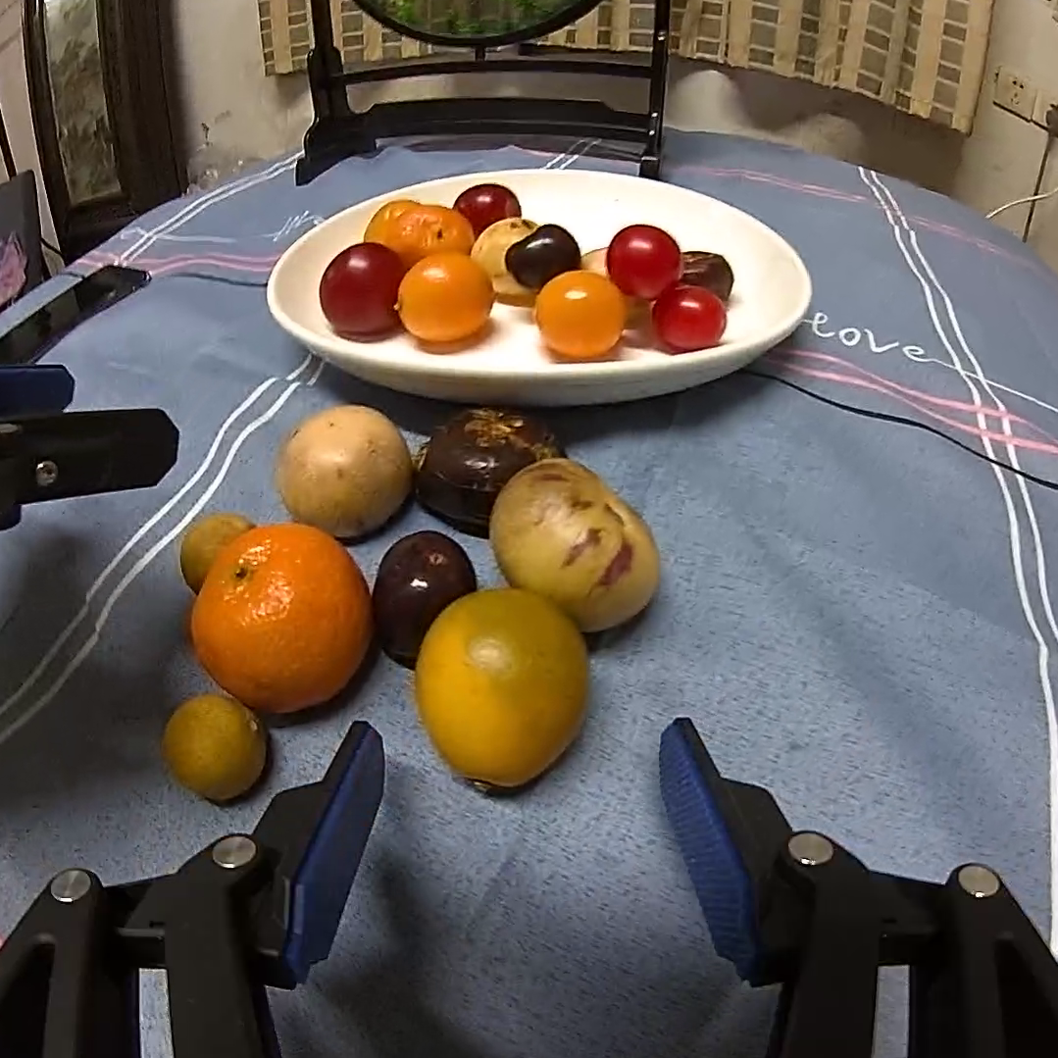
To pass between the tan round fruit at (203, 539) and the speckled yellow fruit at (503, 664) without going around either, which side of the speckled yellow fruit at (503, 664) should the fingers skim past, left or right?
left

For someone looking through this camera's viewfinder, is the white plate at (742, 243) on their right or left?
right

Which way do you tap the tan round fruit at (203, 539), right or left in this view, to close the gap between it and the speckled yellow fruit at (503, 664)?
right

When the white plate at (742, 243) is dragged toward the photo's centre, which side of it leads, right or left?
left

